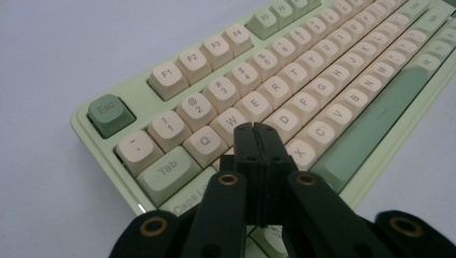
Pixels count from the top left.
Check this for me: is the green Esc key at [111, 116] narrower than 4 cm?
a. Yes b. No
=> a. Yes
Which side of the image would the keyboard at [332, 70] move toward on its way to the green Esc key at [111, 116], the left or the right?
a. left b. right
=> a. left
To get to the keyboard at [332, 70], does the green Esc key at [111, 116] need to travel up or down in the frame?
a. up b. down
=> a. up
